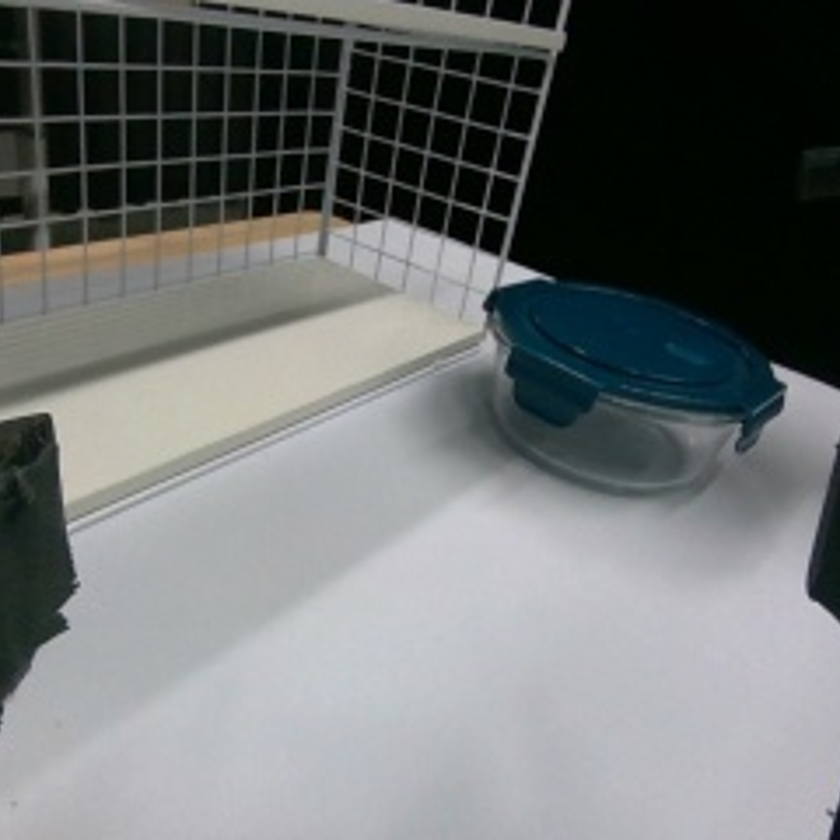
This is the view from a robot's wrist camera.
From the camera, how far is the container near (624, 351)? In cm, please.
38.0
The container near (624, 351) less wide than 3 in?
no
